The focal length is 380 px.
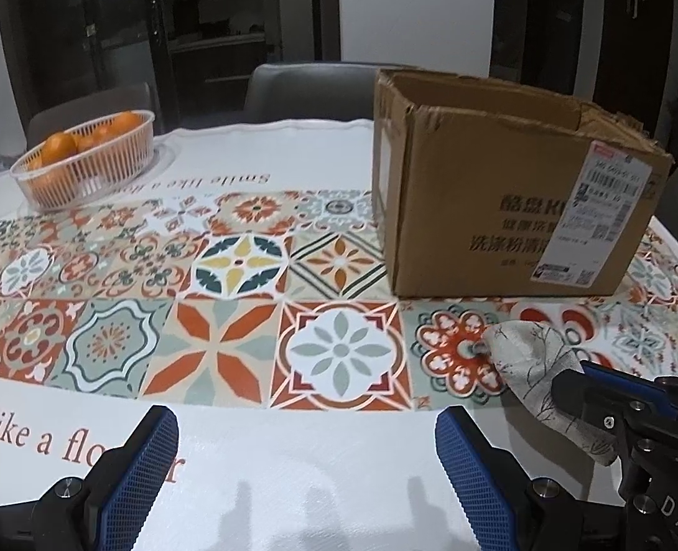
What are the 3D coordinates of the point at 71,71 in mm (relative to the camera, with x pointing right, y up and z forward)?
(-1235, 1023, 1308)

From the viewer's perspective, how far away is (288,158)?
0.53 meters

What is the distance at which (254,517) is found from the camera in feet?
0.55

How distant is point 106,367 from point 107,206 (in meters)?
0.29

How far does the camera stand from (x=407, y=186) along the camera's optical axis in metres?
0.24

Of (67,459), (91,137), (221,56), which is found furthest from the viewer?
(221,56)

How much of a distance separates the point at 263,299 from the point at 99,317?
0.482 feet

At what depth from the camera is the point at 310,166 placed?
1.653 feet

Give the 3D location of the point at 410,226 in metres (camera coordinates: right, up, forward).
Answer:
(0.048, 0.033, 0.254)

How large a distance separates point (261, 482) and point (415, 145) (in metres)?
0.21

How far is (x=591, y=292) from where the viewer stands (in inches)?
11.91

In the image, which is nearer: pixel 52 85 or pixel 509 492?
pixel 509 492

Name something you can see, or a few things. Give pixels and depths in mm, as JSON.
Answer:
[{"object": "round table", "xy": [249, 508], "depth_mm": 172}, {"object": "box", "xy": [504, 197], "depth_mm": 239}, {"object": "pouch", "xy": [535, 365], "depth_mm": 164}]

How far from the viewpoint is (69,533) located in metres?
0.05

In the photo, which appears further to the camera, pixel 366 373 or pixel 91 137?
pixel 91 137

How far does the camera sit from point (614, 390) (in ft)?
0.39

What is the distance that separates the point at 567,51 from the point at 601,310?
2.98m

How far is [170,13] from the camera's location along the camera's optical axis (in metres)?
2.83
